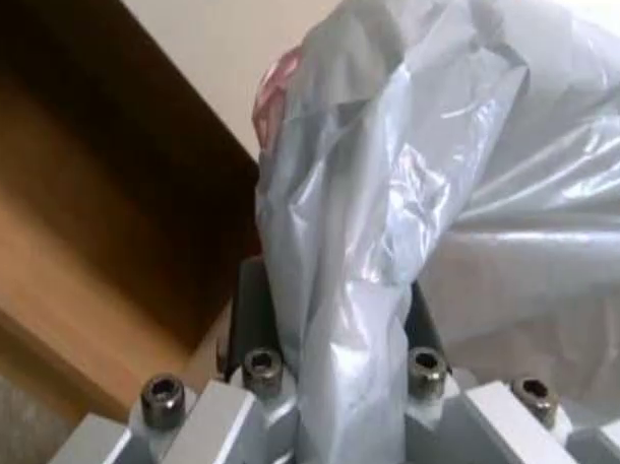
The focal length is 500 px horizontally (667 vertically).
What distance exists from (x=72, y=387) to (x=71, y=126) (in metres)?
0.21

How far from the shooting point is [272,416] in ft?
0.32

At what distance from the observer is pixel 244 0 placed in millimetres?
256

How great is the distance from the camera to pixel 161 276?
511mm

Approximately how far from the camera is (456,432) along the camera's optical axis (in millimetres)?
92

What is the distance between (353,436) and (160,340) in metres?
0.41

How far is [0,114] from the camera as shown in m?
0.43

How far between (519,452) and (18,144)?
47.3cm

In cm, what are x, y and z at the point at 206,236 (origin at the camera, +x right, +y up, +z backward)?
(-12.9, -0.4, -60.8)

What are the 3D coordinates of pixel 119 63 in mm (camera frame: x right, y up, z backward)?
(-224, 148, -565)

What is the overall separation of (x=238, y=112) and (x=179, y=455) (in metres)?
0.22

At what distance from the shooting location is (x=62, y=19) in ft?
1.77

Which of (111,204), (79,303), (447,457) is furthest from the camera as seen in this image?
(111,204)

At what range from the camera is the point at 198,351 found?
496 millimetres

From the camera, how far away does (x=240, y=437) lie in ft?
0.28

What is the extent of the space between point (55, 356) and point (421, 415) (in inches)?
14.12

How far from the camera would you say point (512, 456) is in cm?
7.8

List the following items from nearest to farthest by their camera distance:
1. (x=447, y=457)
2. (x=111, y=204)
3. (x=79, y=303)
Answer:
(x=447, y=457), (x=79, y=303), (x=111, y=204)

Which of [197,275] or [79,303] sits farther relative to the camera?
[197,275]

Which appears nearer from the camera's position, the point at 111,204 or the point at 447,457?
the point at 447,457

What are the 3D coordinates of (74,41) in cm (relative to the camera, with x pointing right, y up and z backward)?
(-27.1, 16.5, -55.0)

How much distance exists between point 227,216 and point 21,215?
25.5cm

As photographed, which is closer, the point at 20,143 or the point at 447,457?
the point at 447,457
